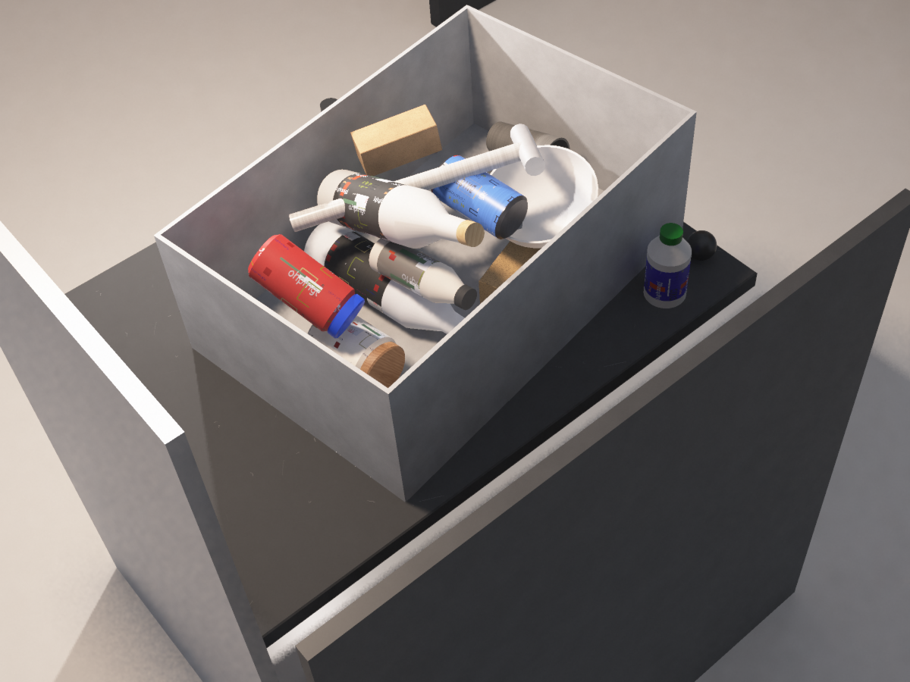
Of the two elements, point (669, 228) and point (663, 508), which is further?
point (669, 228)

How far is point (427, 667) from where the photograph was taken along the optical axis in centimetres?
129.6

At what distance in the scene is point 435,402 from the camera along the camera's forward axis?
4.802ft

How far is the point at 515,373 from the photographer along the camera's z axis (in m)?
1.60

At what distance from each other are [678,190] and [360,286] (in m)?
0.46

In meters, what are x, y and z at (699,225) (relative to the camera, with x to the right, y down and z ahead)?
(0.542, -0.256, 2.753)

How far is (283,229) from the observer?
173.3 centimetres

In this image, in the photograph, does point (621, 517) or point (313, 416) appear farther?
point (313, 416)

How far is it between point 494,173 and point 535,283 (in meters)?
0.27

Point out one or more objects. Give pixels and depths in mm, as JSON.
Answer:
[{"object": "box", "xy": [396, 141], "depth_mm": 1669}, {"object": "ball", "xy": [702, 245], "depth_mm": 1734}]

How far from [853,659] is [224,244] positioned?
125.4cm

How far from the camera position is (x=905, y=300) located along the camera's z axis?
2.58 meters

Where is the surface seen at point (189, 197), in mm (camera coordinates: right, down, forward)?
(-622, -336, 2904)

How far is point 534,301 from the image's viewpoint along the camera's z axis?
1537mm

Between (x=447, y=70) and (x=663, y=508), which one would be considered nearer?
(x=663, y=508)

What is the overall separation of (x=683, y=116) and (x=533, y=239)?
0.854ft

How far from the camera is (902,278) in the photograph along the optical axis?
8.593 feet

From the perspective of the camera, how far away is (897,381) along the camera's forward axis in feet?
8.03
